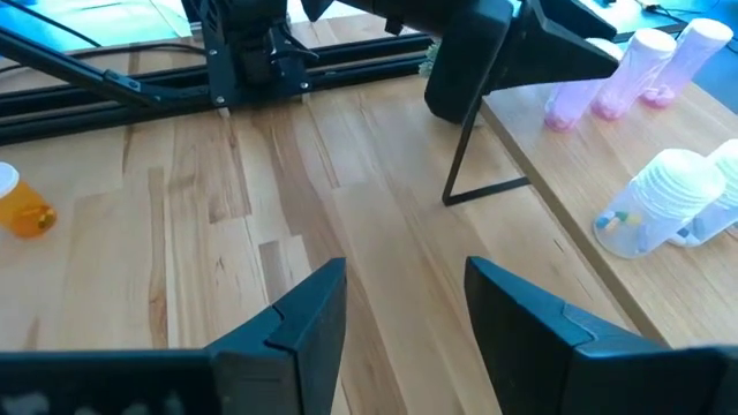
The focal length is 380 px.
Q1. Seen from the wrist camera, if a straight sideways move brings the gripper against the white cap at pixel (x=8, y=173), which side of the white cap at pixel (x=8, y=173), right or left, stays untouched?
A1. left

Q2. Were the orange bottle at pixel (x=27, y=212) moved across to the gripper's other side, would it appear right of the gripper in the image?
A2. yes

